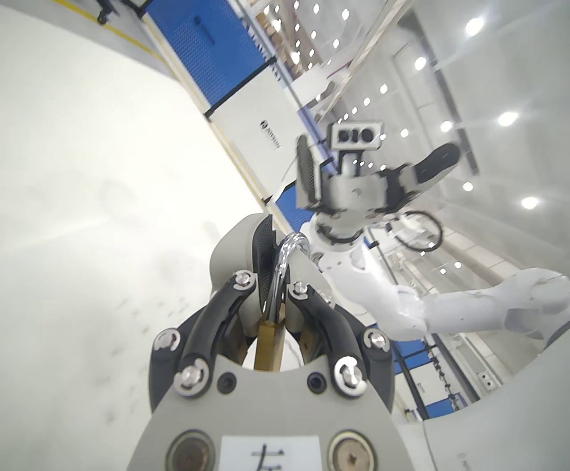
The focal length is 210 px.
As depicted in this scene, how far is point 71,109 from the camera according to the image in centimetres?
21.3

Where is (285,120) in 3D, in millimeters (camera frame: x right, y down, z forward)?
(118, -1613, 2922)

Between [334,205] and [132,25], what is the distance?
136.10 inches

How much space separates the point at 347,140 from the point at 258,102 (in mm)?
3122

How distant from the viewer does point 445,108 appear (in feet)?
13.872

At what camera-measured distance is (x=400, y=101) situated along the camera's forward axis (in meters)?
5.022

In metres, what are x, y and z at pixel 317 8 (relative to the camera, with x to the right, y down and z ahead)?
(0.975, -5.490, 4.736)

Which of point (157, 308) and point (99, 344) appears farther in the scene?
point (157, 308)

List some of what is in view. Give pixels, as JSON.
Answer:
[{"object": "padlock", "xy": [268, 341]}]

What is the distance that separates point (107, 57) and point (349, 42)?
6524 millimetres

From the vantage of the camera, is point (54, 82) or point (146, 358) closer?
point (146, 358)

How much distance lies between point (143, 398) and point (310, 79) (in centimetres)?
652.5

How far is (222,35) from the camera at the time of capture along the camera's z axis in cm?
255.6

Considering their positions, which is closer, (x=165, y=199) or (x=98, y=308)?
(x=98, y=308)

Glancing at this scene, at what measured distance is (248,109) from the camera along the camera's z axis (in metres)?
2.910

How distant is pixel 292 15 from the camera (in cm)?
525.7

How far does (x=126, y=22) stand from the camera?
2.038 m

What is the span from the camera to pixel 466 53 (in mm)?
3205
